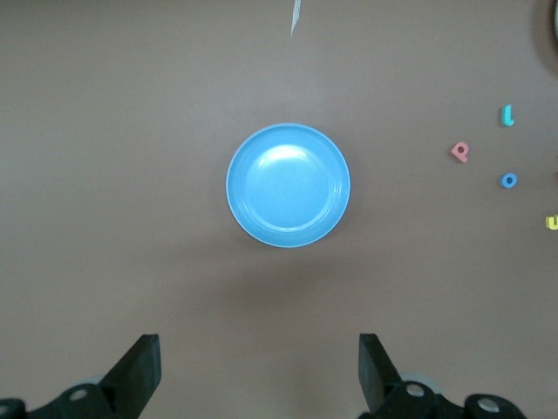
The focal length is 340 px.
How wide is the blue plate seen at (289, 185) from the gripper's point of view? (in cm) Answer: approx. 20 centimeters
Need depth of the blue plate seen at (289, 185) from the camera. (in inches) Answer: approx. 22 inches
